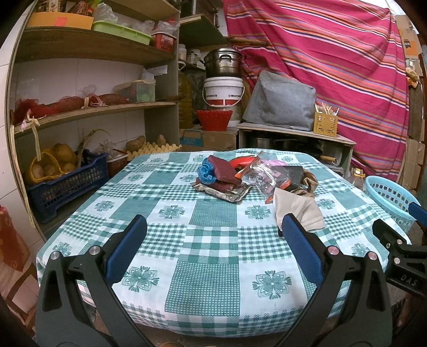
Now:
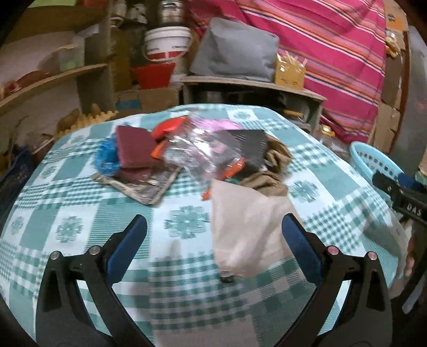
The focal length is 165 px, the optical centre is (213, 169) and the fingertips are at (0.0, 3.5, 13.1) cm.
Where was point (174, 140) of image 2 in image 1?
[251, 168]
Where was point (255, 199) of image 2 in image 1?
[296, 197]
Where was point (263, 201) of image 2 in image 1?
[300, 198]
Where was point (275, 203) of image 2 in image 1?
[306, 199]
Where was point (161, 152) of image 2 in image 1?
[241, 175]
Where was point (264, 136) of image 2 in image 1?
[302, 169]
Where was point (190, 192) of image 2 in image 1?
[258, 199]
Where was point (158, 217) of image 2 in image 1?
[240, 209]
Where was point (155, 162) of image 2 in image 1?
[237, 180]
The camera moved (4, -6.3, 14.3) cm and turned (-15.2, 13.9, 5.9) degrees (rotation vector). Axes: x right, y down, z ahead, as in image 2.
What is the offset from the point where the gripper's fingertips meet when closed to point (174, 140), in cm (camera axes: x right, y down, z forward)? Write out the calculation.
In image 1: (251, 168)
Lens distortion: too large to triangulate
Depth by eye ≈ 20.8 cm
Right of the camera ≈ -5.1 cm
Down from the camera ≈ -3.9 cm
From the fingertips = (right, down, depth) - fingertips = (-5.1, -3.9, 20.8) - (0.0, 3.5, 13.1) = (-5.1, -7.4, 7.7) cm
Would the fingertips close on that exact spot? no
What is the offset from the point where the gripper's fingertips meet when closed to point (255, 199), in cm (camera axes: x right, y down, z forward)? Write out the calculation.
In image 1: (296, 197)
Lens distortion: significant, but it mostly cancels in the depth
Corrected for the turn = (296, 197) rotated by (15.2, -13.9, -5.9) degrees = (250, 146)
Shift in y = 146 - 199 = -53 px
Pixels from centre = 146 - 169 = -23 px
Depth = (focal length * move down - pixels from centre * move ahead) / shift = (165 * (-6.3) - (-23) * 14.3) / (-53) = (-1039.5 - (-328.9)) / (-53) = -710.6 / (-53) = 13.4 cm
Right of the camera = (x - centre x) * depth / focal length = (255 - 213) * 13.4 / 165 = 3.4 cm
Down from the camera = (y - centre y) * depth / focal length = (199 - 169) * 13.4 / 165 = 2.4 cm
From the fingertips = (right, down, depth) - fingertips = (3.4, 2.4, 13.4) - (0.0, 3.5, 13.1) = (3.4, -1.1, 0.3) cm
Would the fingertips close on that exact spot? maybe
